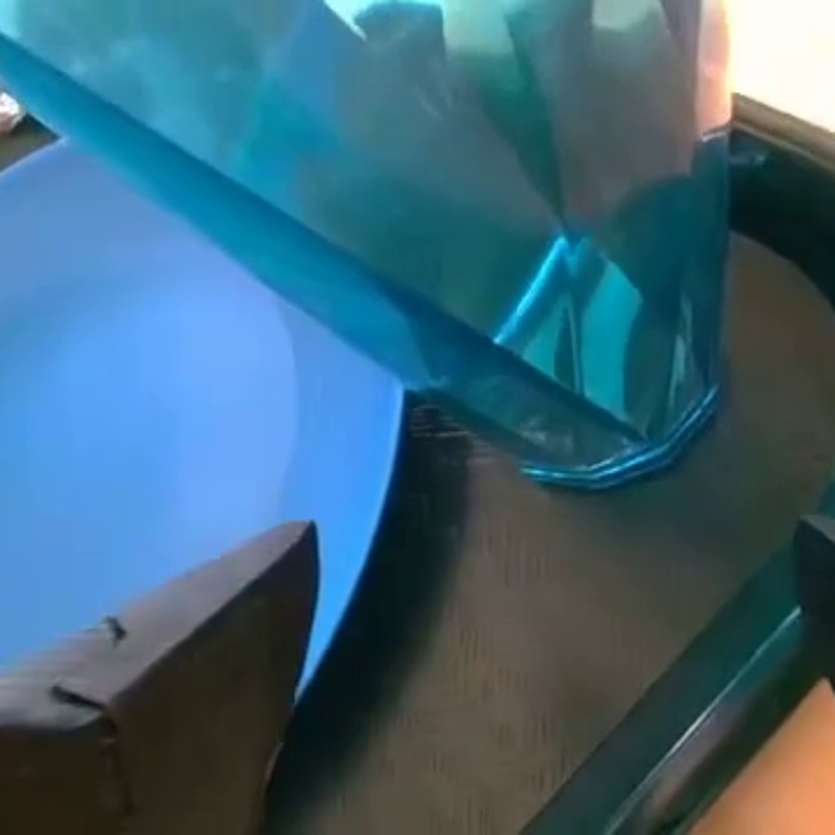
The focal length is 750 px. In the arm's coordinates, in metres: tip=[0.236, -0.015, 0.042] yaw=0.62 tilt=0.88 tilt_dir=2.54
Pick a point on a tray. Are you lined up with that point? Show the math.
Tray: pixel (564, 673)
Spot straight below the gripper: (646, 619)
Gap right in the image ≈ -0.018 m
Gap up in the image ≈ -0.010 m
Image right, in the arm's axes = (cos(yaw), sin(yaw)) = (cos(0.62), sin(0.62)) = (0.814, 0.581)
Image up, in the arm's axes = (-sin(yaw), cos(yaw)) = (-0.581, 0.814)
Move = gap right × image right + gap up × image up = -0.018 × (0.814, 0.581) + (-0.010) × (-0.581, 0.814) = (-0.009, -0.019) m
Goal = tip + move = (0.236, -0.015) + (-0.009, -0.019) = (0.227, -0.034) m
Distance to move = √((-0.009)² + (-0.019)²) = 0.021 m
Lined up (within 0.02 m)? 0.021 ≥ 0.02, so no
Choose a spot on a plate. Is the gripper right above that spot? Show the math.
Plate: pixel (70, 409)
Spot straight below the gripper: (646, 619)
Gap right in the image ≈ -0.178 m
Gap up in the image ≈ 0.077 m
Image right, in the arm's axes = (cos(yaw), sin(yaw)) = (cos(0.62), sin(0.62)) = (0.814, 0.581)
Image up, in the arm's axes = (-sin(yaw), cos(yaw)) = (-0.581, 0.814)
Move = gap right × image right + gap up × image up = -0.178 × (0.814, 0.581) + 0.077 × (-0.581, 0.814) = (-0.190, -0.041) m
Goal = tip + move = (0.236, -0.015) + (-0.190, -0.041) = (0.046, -0.056) m
Distance to move = √((-0.190)² + (-0.041)²) = 0.194 m
Lined up (within 0.02 m)? 0.194 ≥ 0.02, so no
